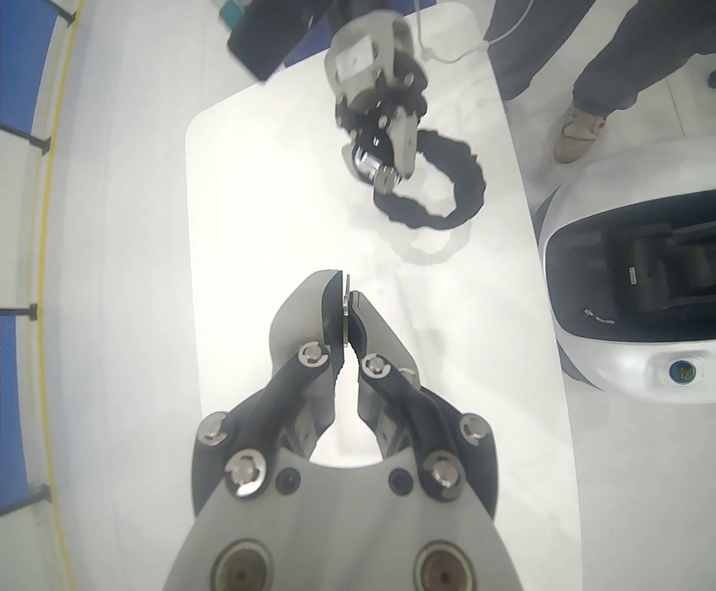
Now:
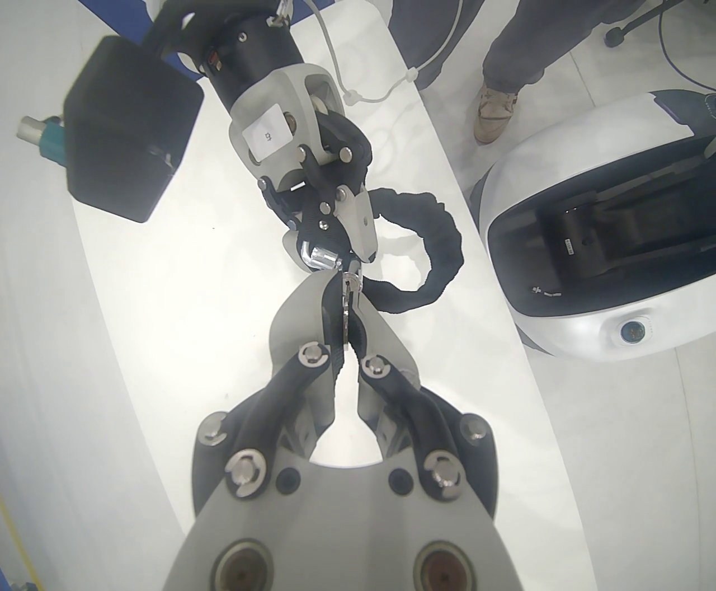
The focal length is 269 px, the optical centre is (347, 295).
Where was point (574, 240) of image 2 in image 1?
[639, 269]
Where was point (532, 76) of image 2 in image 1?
[624, 101]
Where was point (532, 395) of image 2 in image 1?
[553, 381]
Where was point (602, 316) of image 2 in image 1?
[652, 349]
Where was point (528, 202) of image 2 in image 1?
[596, 220]
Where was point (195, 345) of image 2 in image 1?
[255, 275]
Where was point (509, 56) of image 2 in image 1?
[601, 77]
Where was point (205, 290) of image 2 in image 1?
[274, 230]
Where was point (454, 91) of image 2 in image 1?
[541, 107]
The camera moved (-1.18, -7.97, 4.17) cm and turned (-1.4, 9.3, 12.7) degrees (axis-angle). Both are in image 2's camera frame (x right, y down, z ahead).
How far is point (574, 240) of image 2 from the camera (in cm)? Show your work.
In image 1: (639, 269)
Lens distortion: too large to triangulate
Estimated depth ~ 66.8 cm
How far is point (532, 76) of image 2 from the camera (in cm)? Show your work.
In image 1: (624, 101)
Lens distortion: too large to triangulate
Estimated depth ~ 70.8 cm
